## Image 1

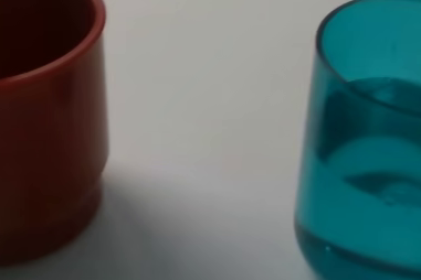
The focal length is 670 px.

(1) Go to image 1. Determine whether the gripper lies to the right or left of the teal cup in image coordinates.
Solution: left
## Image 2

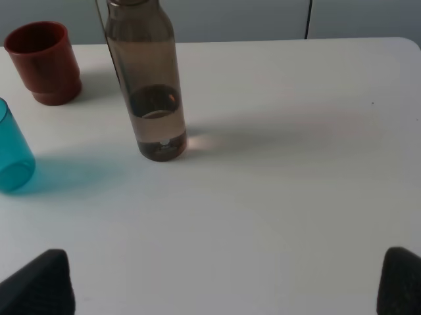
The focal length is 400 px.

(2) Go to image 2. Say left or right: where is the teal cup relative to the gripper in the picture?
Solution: left
